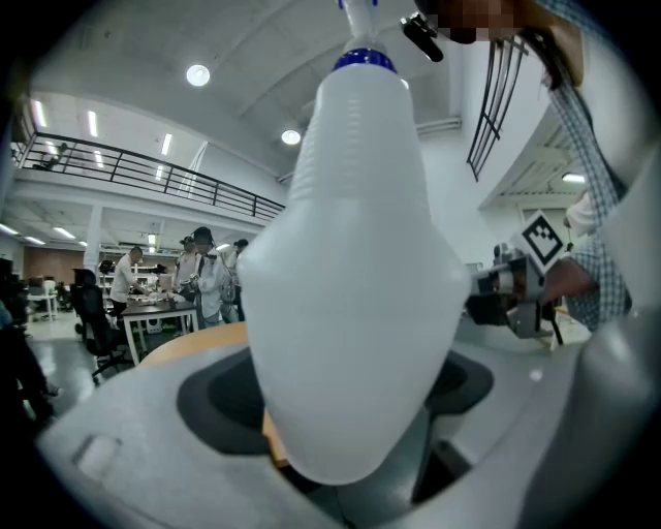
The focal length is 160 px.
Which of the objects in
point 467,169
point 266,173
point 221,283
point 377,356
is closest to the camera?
point 377,356

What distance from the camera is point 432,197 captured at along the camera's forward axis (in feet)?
8.759

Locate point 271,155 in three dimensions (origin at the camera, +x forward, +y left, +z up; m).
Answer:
(3.667, 1.762, 3.047)

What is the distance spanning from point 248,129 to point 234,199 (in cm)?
192.9

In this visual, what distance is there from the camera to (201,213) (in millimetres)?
2398

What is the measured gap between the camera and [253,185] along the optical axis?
3.504 metres

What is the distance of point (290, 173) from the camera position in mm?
3983

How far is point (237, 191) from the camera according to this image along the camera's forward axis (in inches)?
124.27

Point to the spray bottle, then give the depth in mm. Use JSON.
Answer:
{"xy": [351, 288], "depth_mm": 57}

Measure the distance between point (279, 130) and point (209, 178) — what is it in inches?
84.48

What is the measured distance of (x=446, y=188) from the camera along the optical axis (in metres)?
2.495

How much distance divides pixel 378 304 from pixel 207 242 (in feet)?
5.805

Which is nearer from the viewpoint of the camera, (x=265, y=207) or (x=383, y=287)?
(x=383, y=287)

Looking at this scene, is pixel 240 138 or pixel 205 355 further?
pixel 240 138

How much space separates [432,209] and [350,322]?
3433 mm

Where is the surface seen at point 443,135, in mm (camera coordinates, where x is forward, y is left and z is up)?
(2448, -2441, 2870)

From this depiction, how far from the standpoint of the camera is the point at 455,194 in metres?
2.402

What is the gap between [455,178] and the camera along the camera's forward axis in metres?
2.381
